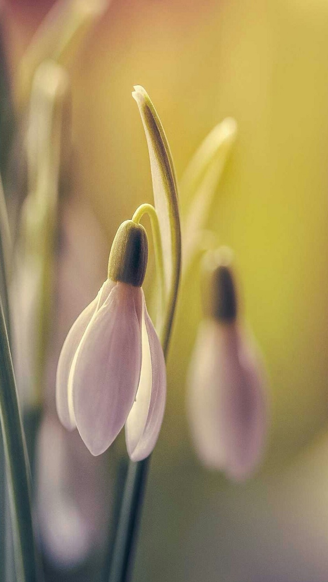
how far is the snowdrop flower at column 115, row 358 from the green plant blade at column 162, row 204 in real life
(in cm)

Approx. 1.9 cm.

What's the distance to the white petal at column 108, row 368 from the camera position, in cm?

Approx. 9.7 cm.

how far away is the point at column 106, row 416 from the camera in this shot
(in cm)

Approx. 9.6 cm.

